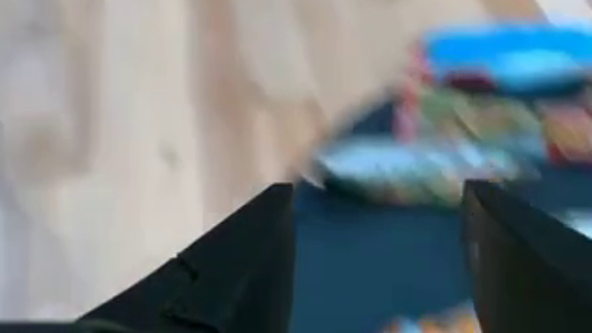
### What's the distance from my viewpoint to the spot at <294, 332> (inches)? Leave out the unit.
12.9

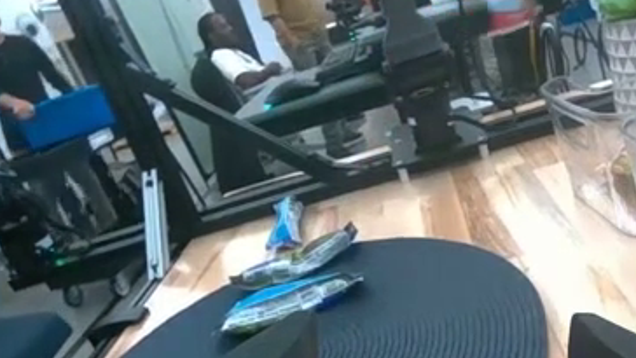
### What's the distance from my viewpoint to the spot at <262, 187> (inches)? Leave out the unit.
34.0

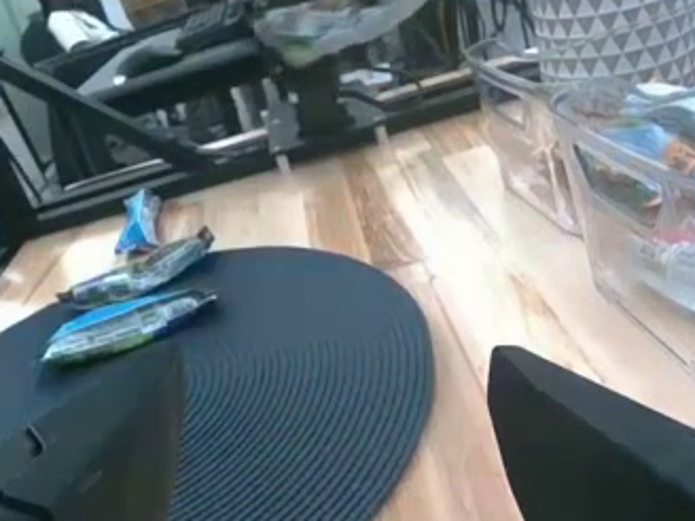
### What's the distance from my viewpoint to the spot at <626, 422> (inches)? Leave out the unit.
3.2

